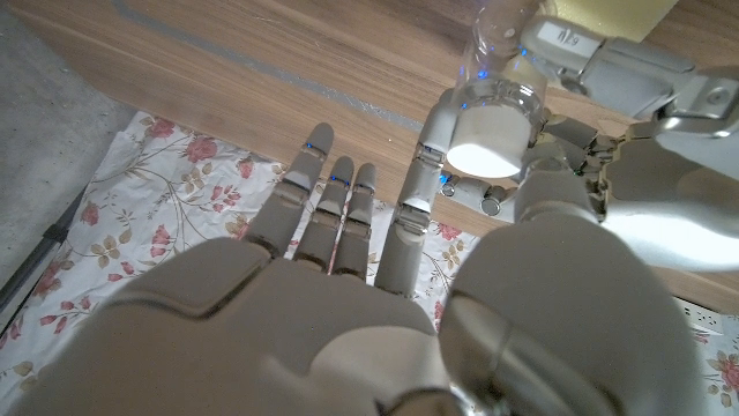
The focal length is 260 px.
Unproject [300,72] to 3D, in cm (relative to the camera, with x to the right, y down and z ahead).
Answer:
(-9.1, -16.8, 32.1)

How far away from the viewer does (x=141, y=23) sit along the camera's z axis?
0.326 m

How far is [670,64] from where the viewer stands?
0.330 ft

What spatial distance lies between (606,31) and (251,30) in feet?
1.078

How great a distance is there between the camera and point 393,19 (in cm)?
23.4

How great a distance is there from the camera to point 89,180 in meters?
0.517

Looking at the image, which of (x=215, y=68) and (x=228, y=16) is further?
(x=215, y=68)

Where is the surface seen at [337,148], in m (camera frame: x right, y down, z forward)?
(-0.063, -0.112, 0.451)

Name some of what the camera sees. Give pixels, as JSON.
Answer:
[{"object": "white cap", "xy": [487, 141]}, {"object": "bottle", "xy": [498, 64]}]

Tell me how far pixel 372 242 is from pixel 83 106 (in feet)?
2.065

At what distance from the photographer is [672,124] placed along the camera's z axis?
106 mm

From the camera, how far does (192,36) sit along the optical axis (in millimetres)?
319

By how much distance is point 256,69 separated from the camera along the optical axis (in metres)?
0.339

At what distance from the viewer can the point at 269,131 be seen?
1.537 ft

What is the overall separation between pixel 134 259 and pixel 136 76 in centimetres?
30.2

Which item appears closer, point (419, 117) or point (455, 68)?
point (455, 68)

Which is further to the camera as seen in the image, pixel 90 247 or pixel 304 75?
pixel 90 247

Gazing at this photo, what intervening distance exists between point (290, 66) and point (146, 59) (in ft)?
0.830
